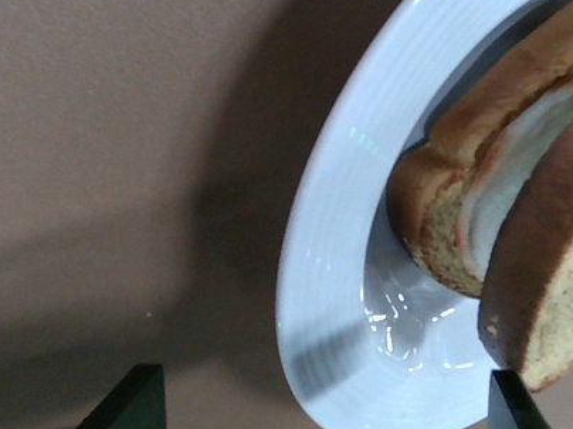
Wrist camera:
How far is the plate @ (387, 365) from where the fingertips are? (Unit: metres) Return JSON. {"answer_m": 0.032}
